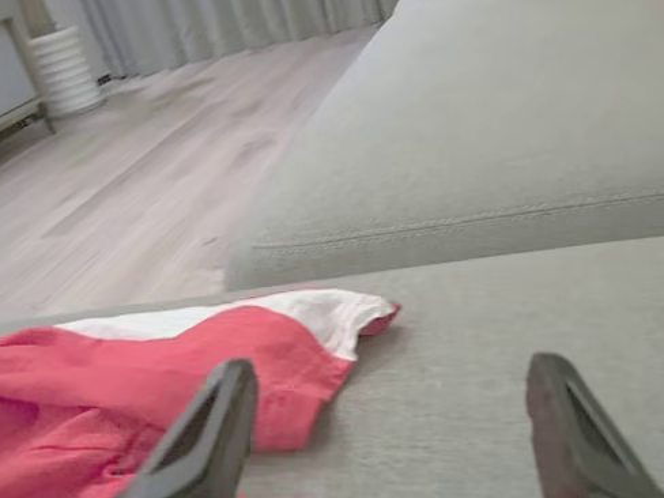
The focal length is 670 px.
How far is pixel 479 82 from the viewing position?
71.8 cm

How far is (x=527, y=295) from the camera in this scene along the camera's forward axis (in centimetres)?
32.2

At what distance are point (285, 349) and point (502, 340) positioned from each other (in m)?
0.095

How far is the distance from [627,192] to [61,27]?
11.491ft

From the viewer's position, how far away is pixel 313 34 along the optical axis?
3.716 meters

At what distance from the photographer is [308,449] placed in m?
0.249

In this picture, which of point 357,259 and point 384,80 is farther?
point 384,80

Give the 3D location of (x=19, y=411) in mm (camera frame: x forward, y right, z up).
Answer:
(290, -133, -70)

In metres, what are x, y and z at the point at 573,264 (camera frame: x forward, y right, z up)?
(0.344, 0.126, -0.008)

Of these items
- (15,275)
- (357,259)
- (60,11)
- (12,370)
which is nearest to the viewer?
(12,370)

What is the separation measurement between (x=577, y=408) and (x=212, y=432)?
0.165 feet

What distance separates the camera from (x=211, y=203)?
1741 mm

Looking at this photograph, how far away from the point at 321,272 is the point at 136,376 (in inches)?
11.90

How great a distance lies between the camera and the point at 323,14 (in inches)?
144.22

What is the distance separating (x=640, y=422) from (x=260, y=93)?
2.674 m

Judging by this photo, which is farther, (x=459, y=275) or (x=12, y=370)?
(x=459, y=275)

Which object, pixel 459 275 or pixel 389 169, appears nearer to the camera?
pixel 459 275

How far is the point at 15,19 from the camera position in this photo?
9.748 feet

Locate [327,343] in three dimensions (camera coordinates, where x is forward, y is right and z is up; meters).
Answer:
(0.294, -0.002, -0.042)

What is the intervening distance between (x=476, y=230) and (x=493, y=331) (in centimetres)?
22.8

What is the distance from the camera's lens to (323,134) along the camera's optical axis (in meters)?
0.733

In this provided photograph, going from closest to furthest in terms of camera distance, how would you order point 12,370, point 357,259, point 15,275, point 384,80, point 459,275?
point 12,370 < point 459,275 < point 357,259 < point 384,80 < point 15,275

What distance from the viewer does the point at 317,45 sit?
344.8cm
